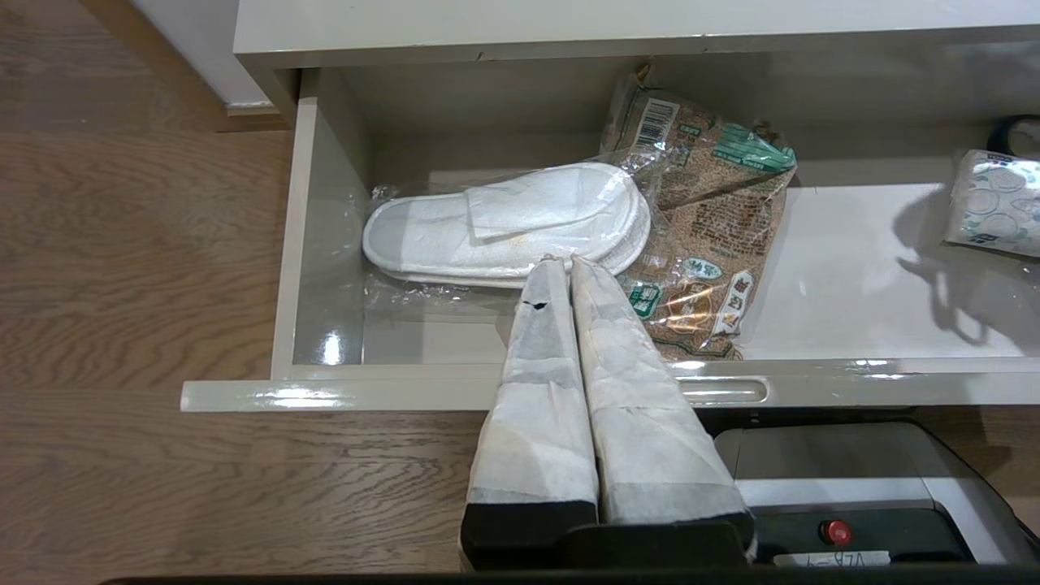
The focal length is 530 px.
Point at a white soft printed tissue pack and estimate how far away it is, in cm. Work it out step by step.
Location: (990, 204)
Endpoints: (991, 250), (1005, 154)
Apparent span = sqrt((1005 - 991)^2 + (250 - 154)^2) = 97 px
Physical span: about 9.5 cm
Distance = focal length * physical span / apparent span = 530 * 9.5 / 97 = 51.9 cm
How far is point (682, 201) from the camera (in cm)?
50.7
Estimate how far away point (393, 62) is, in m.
0.38
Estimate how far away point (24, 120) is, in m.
1.08
